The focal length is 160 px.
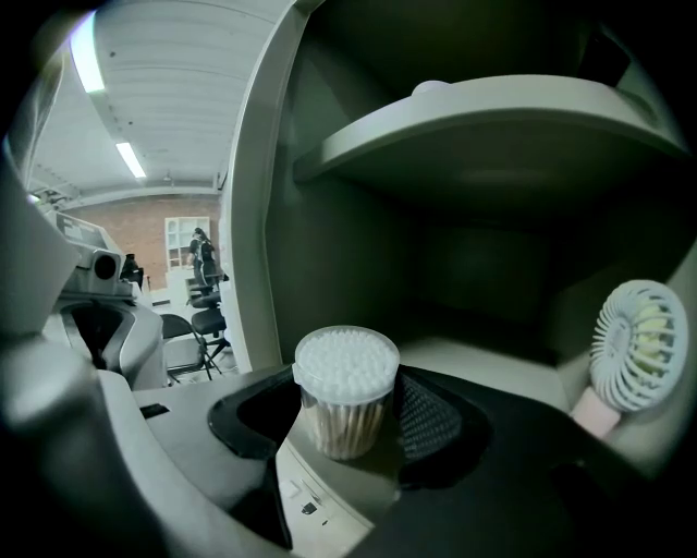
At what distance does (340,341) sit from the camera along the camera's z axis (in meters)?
0.094

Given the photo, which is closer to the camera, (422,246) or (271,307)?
(271,307)

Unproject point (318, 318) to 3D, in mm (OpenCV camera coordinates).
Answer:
(-35, 42, 184)

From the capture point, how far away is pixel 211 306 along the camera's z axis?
1.280m

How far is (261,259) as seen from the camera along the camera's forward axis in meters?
0.101

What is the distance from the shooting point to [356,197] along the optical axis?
7.53 inches

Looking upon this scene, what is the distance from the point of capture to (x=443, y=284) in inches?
14.43

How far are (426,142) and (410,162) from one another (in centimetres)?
3.8

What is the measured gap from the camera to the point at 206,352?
34.16 inches

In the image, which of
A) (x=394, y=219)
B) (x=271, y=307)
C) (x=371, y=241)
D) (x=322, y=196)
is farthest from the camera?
(x=394, y=219)

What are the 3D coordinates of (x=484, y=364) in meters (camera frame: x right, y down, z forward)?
(0.169, 0.103, 0.159)

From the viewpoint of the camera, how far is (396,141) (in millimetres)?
72

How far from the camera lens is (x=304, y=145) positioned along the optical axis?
0.427ft

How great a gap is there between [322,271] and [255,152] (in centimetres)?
12.4

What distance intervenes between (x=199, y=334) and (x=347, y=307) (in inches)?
58.38

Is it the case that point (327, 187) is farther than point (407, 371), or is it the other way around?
point (327, 187)

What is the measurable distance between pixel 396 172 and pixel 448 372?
0.715ft
